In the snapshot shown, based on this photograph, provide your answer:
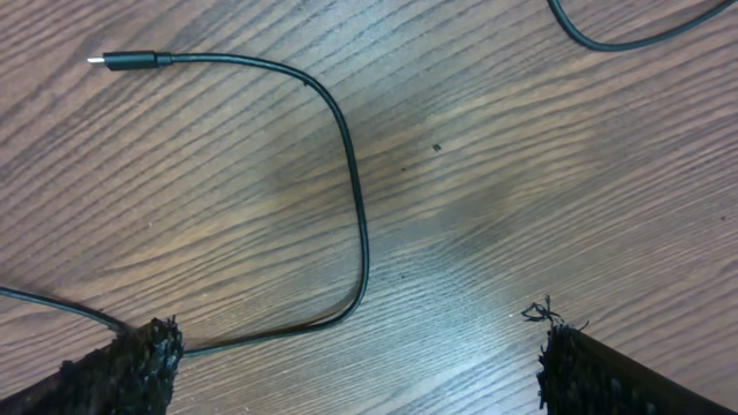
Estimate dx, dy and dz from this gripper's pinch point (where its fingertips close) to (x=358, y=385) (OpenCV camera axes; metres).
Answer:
(-0.005, 0.091, 0.165)

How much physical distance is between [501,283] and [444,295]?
0.037 metres

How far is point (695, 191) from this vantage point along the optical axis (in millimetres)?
227

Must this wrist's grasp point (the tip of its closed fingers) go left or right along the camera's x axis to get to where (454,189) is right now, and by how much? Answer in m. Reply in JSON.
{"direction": "right", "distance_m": 0.054}

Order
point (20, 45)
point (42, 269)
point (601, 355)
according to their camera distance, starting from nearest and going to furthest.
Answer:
point (601, 355) → point (20, 45) → point (42, 269)

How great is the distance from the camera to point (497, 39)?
20.5 cm

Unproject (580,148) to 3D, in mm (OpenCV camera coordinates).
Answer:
(127, -34, 220)

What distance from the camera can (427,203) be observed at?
0.228 meters

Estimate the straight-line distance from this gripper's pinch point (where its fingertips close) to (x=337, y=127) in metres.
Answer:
0.147

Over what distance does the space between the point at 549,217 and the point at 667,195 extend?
73mm

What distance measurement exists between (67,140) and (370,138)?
178mm

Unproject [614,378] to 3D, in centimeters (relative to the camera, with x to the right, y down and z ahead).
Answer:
(4.7, 3.3, 7.1)

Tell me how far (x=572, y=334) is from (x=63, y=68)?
27.0 cm

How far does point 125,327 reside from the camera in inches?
9.75

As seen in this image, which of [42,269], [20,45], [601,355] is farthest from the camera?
[42,269]

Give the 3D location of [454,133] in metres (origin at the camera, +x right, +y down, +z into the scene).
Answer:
(0.052, -0.042, 0.218)

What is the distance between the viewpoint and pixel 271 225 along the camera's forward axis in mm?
231

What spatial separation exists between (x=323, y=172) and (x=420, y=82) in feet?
0.249

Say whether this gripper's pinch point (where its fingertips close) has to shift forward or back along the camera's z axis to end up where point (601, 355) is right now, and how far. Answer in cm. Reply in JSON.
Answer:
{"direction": "back", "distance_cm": 1.9}

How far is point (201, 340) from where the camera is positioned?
9.86 inches

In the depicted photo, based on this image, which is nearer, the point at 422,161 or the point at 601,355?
the point at 601,355

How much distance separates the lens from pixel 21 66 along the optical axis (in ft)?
0.679

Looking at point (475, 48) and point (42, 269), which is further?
point (42, 269)

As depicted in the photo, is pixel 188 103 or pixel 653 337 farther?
pixel 653 337

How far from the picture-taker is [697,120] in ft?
0.711

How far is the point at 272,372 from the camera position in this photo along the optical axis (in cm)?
25.7
